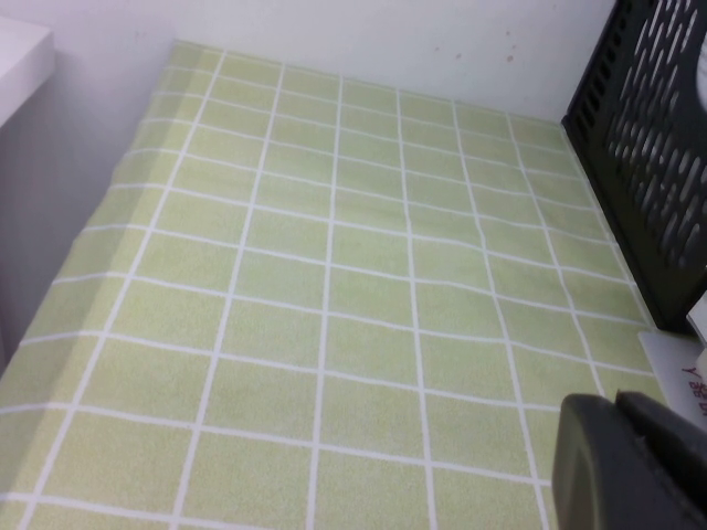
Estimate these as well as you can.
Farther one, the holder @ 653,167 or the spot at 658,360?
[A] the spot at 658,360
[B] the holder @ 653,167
[B]

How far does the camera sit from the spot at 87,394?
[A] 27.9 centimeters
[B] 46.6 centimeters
[A]

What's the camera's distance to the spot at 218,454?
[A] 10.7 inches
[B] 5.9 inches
[A]

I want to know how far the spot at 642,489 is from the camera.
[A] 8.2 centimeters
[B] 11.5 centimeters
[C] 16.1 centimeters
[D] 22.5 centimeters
[A]

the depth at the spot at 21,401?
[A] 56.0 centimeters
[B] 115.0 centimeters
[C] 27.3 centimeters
[C]

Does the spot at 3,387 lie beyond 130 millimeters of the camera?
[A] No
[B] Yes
[B]

